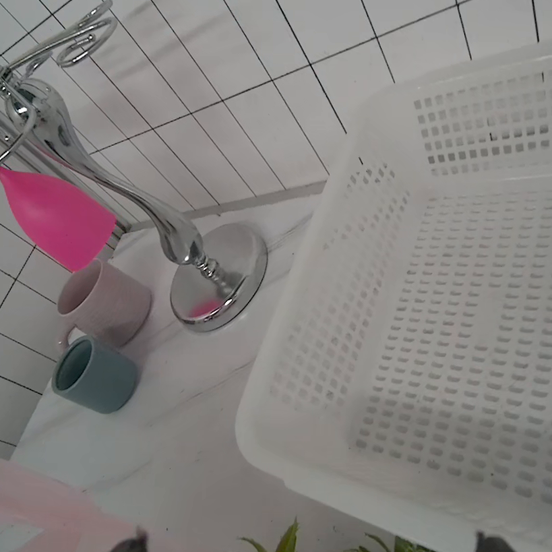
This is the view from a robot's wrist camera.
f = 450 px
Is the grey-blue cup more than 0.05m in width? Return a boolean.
true
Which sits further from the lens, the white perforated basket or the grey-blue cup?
grey-blue cup
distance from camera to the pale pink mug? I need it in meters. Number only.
0.607
